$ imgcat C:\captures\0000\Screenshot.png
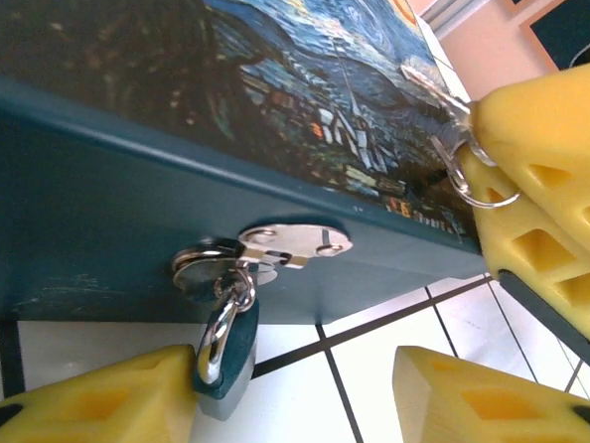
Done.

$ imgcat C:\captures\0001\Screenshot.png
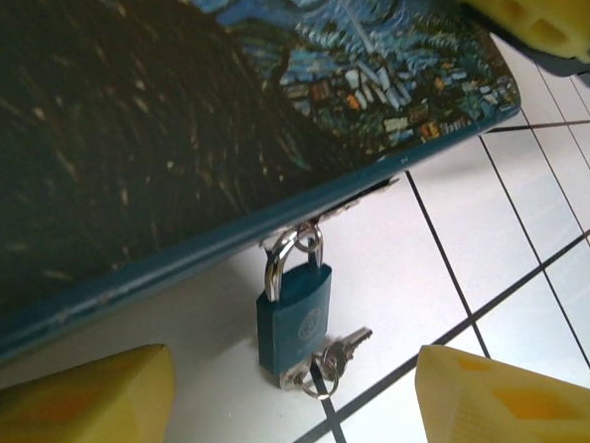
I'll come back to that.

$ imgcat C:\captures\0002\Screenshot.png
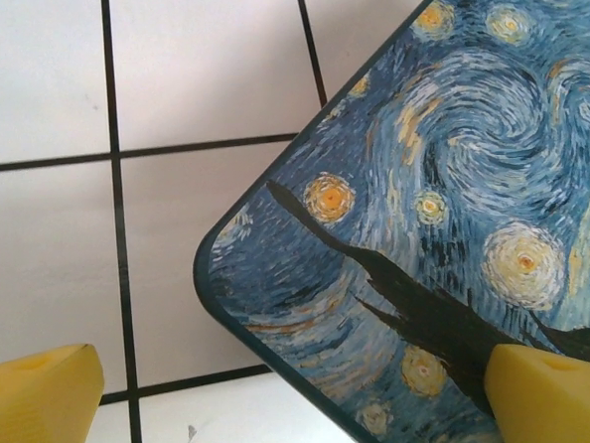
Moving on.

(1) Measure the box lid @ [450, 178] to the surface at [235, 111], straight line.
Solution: Around 11.2 cm, point to point.
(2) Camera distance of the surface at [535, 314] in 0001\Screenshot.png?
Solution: Its depth is about 23.3 cm.
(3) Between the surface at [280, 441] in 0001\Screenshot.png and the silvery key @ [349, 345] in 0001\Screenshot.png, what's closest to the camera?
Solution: That would be the surface at [280, 441] in 0001\Screenshot.png.
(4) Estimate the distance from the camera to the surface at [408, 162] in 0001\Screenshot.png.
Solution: I'd say 7.7 cm.
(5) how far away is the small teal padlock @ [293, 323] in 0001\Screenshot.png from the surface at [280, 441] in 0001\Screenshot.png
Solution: My estimate is 4.2 cm.
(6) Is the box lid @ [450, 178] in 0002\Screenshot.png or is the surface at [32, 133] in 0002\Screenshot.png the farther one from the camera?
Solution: The surface at [32, 133] in 0002\Screenshot.png is farther.
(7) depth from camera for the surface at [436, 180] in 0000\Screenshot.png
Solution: Depth: 9.2 cm.
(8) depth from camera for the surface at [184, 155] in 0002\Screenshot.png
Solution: 17.7 cm, roughly.
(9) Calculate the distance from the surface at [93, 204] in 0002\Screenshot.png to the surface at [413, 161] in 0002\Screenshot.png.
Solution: Estimated: 13.2 cm.
